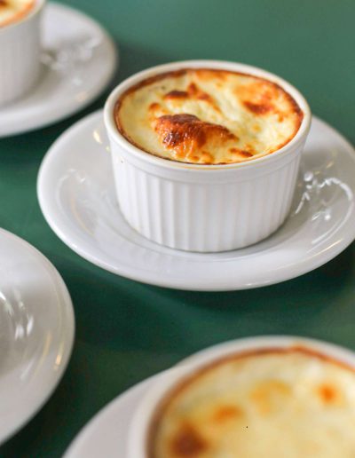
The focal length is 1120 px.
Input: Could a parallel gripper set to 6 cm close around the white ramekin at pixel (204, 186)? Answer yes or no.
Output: no
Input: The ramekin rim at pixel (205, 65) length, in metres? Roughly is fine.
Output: Roughly 0.09 m at its longest.
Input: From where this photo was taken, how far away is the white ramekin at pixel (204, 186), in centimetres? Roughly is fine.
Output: Approximately 48 cm.
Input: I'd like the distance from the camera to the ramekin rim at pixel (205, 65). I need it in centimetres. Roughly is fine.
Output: Roughly 54 cm.
